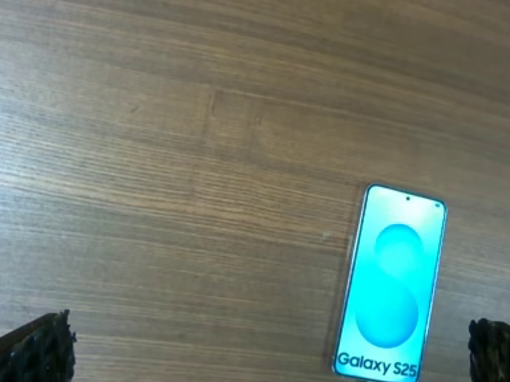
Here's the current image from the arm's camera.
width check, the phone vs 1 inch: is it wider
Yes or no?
yes
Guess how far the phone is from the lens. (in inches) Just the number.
13.0
